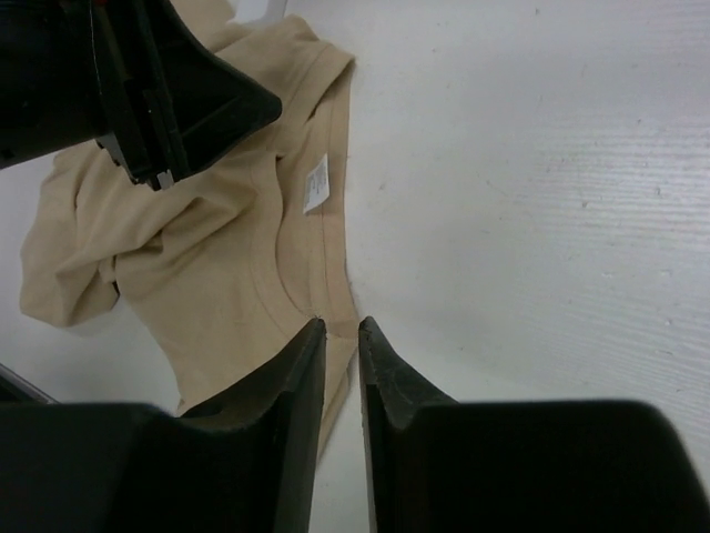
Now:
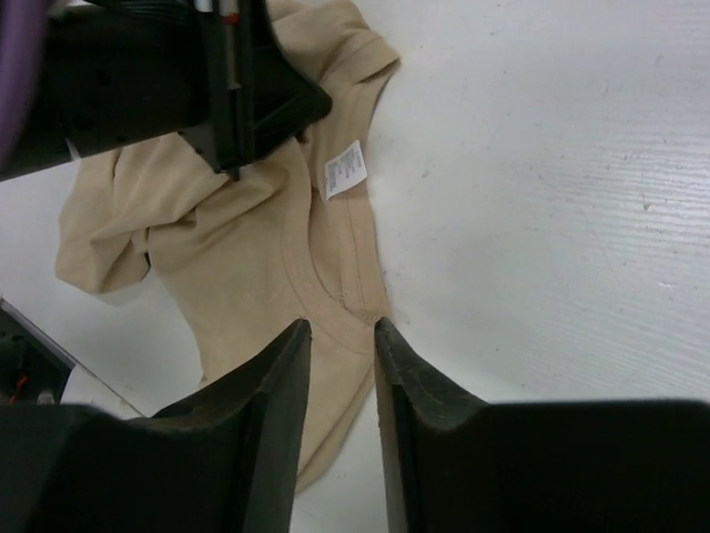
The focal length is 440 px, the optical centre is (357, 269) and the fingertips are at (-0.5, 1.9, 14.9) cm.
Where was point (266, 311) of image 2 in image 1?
[239, 331]
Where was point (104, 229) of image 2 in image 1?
[69, 261]
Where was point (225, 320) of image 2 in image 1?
[199, 343]
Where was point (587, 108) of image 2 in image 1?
[526, 116]
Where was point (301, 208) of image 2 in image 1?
[268, 226]
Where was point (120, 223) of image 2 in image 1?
[85, 254]
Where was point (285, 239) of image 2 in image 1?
[253, 258]
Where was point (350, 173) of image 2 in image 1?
[319, 189]
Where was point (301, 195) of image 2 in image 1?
[268, 214]
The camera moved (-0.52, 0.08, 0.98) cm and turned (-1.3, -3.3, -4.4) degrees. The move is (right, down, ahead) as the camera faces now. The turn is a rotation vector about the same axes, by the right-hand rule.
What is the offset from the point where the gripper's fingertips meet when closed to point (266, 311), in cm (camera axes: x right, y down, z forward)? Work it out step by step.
In image 1: (239, 331)
Lens distortion: small
With the camera's turn undone = (239, 331) rotated by (1.3, 3.3, 4.4) degrees = (262, 312)
Parallax in x = 262 - 266 = -4 px, too small to triangulate
Depth ≈ 28.0 cm
Right of the camera = (x - centre x) × depth / focal length = (266 - 357) × 28.0 / 440 = -5.8 cm
Down from the camera = (y - centre y) × depth / focal length = (311 - 269) × 28.0 / 440 = 2.7 cm
From the fingertips = (right, down, depth) - fingertips = (-5.8, 2.7, 28.0) - (-0.5, 1.9, 14.9) = (-5.3, 0.8, 13.1) cm
If I closed now, would that point be between the fingertips? no
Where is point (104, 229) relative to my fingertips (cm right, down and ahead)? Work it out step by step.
In image 1: (69, 261)
Lens distortion: small
With the camera's turn undone = (69, 261) rotated by (1.3, 3.3, 4.4) degrees = (105, 231)
Parallax in y = 231 - 229 = 2 px, too small to triangulate
Depth ≈ 32.4 cm
Right of the camera ≈ -18.8 cm
Down from the camera ≈ -3.0 cm
From the fingertips = (right, down, depth) - fingertips = (-18.8, -3.0, 32.4) - (-0.5, 1.9, 14.9) = (-18.3, -4.9, 17.5) cm
If I closed now, would that point be between the fingertips? no
